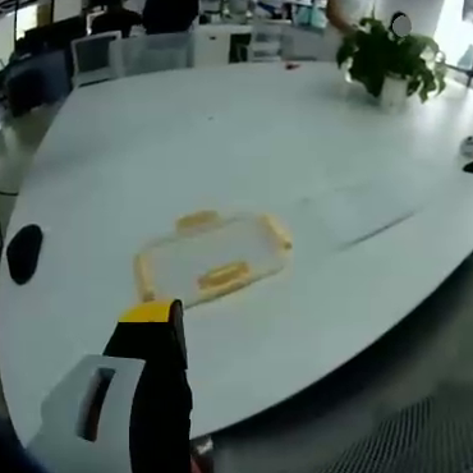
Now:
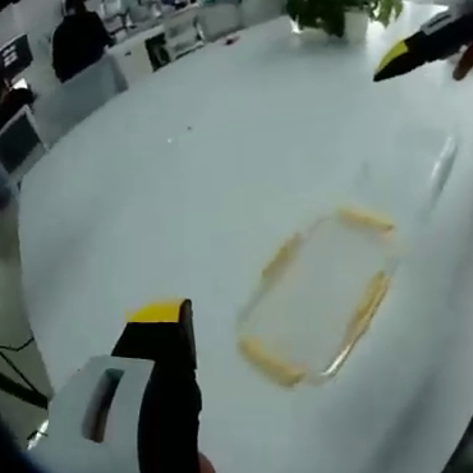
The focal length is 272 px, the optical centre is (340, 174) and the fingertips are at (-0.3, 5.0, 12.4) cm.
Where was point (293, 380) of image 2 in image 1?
[147, 295]
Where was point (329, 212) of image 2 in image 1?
[255, 214]
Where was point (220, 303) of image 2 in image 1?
[144, 229]
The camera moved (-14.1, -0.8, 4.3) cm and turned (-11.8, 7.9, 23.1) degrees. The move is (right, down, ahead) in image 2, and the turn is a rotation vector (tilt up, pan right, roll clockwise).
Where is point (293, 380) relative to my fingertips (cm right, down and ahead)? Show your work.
Same point in image 1: (147, 295)
Lens distortion: too large to triangulate
Depth ≈ 18.4 cm
Right of the camera ≈ -4.1 cm
Down from the camera ≈ 18.0 cm
Offset = (right, down, depth) - fingertips = (-4.1, 18.0, 18.4) - (-0.3, 5.0, 12.4) = (-3.8, 13.0, 6.0) cm
Would the fingertips close on that exact spot? no
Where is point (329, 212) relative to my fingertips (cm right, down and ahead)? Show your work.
Same point in image 1: (255, 214)
Lens distortion: small
Without the rotation = (255, 214) rotated by (11.8, -7.9, -23.1) degrees = (227, 198)
Parallax in x = 227 - 329 = -102 px
Pixels from centre = 227 - 340 = -113 px
Depth = (focal length · move right - pixels from centre · move ahead) / parallax = (272 · (-14.1) - (-113) · 4.3) / (-102) = (-3835.2 - (-485.9)) / (-102) = -3349.3 / (-102) = 32.8 cm
Right of the camera = (x - centre x) · depth / focal length = (329 - 340) · 32.8 / 272 = -1.3 cm
Down from the camera = (y - centre y) · depth / focal length = (212 - 174) · 32.8 / 272 = 4.6 cm
Offset = (right, down, depth) - fingertips = (-1.3, 4.6, 32.8) - (-0.3, 5.0, 12.4) = (-1.0, -0.4, 20.4) cm
Would the fingertips close on that exact spot? no
